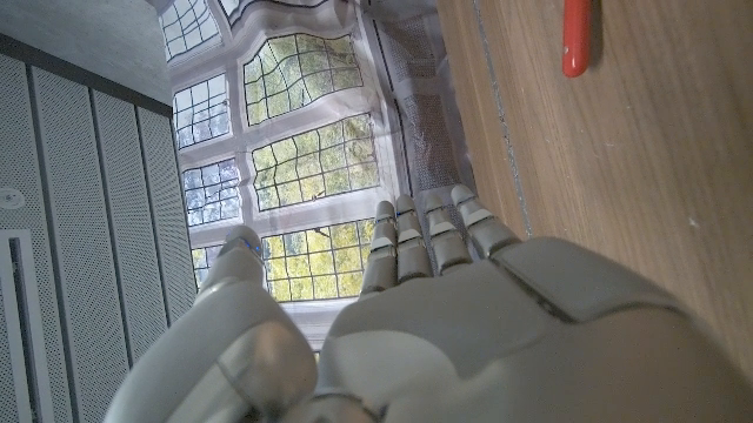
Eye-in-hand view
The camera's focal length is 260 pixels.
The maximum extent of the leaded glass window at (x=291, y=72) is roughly 31.0 cm.
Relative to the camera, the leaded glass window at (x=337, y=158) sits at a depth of 62.4 cm.
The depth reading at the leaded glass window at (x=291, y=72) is 64.1 cm.
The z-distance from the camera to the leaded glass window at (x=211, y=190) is 77.4 cm.
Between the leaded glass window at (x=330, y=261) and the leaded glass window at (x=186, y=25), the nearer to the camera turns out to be the leaded glass window at (x=330, y=261).
